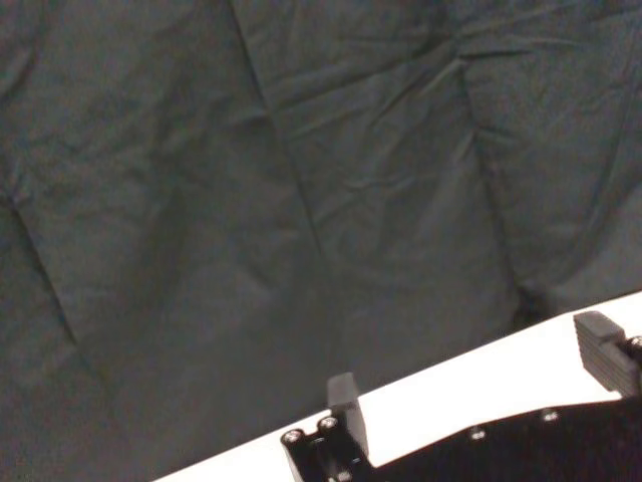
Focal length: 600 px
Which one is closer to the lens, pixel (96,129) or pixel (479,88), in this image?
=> The nearer one is pixel (96,129).
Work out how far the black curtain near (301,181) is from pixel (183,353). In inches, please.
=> I get 6.7 inches.
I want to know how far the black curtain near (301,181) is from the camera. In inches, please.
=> About 18.8 inches.
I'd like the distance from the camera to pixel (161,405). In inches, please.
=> It's about 19.6 inches away.
